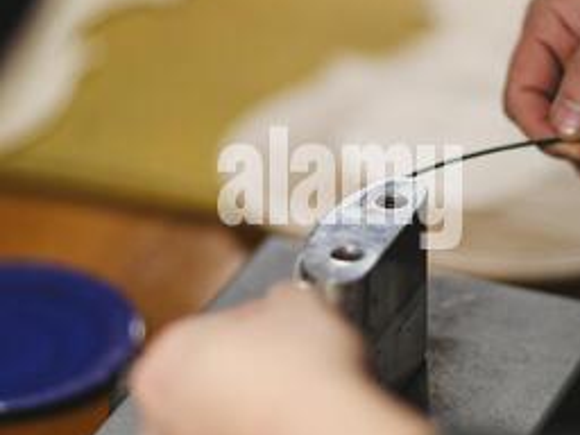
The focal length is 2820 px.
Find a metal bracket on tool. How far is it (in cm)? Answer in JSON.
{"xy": [377, 273], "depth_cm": 109.4}
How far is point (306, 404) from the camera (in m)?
1.00
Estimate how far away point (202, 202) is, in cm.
153.1
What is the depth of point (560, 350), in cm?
121.1
